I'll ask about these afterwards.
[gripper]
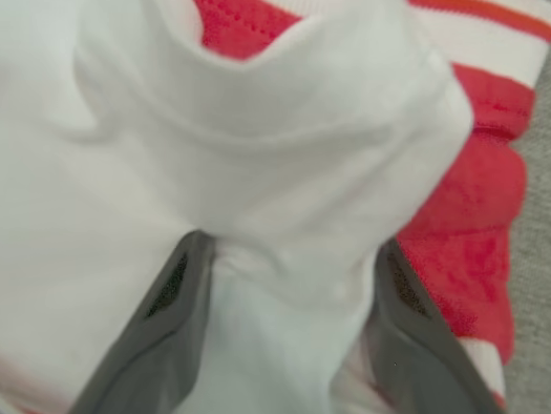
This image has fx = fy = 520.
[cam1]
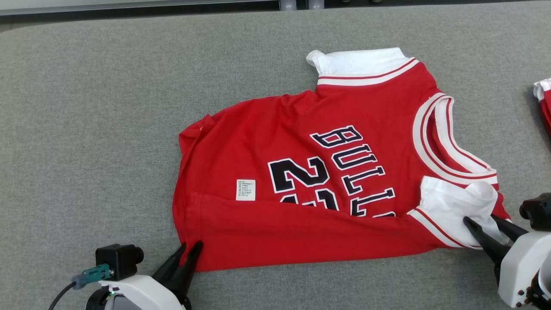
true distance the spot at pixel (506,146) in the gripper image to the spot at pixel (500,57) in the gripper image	0.7 in
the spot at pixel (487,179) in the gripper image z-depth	3.9 in
